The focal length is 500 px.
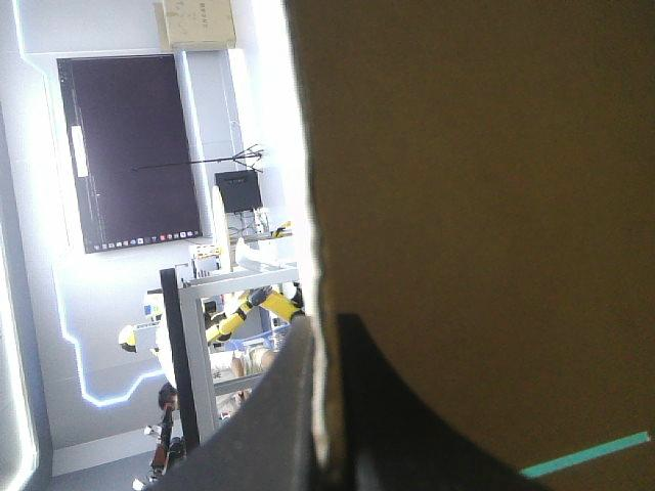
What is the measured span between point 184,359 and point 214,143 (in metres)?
4.425

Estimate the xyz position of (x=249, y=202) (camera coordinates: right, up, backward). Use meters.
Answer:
(-0.886, 0.221, -5.990)

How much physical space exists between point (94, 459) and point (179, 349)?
4.602 metres

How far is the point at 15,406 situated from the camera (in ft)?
16.353

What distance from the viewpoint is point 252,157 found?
6.032 meters

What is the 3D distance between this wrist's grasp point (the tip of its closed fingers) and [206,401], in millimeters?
2007

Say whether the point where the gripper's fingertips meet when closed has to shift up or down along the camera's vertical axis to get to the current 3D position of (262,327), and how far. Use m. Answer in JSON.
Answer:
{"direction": "down", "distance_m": 1.166}

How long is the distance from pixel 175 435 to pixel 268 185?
318.2 centimetres

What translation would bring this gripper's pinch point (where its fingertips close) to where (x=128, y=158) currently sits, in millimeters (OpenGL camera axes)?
(-2193, 735, -5586)

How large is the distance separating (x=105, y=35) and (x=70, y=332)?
331.2 cm

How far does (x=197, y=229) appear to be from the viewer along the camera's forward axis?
586.5 centimetres

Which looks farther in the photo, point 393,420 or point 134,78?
point 134,78

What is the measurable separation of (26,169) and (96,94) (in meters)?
1.093

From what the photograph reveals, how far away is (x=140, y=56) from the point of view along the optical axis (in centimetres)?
581.4

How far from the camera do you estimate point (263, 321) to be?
563.0 cm

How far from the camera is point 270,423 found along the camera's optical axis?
7.4cm

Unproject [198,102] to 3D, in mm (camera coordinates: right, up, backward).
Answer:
(-1492, 1400, -6021)

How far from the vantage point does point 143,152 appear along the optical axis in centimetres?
575.8

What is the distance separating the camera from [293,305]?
4.663 m

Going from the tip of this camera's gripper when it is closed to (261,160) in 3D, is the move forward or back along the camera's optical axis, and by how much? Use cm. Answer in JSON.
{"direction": "forward", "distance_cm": 578.0}

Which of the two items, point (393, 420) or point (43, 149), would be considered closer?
point (393, 420)

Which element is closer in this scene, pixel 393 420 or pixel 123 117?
pixel 393 420

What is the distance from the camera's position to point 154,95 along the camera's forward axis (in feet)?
19.144

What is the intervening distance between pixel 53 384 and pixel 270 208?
2.955 metres

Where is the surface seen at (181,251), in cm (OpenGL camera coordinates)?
(-163.8, -35.3, -583.7)
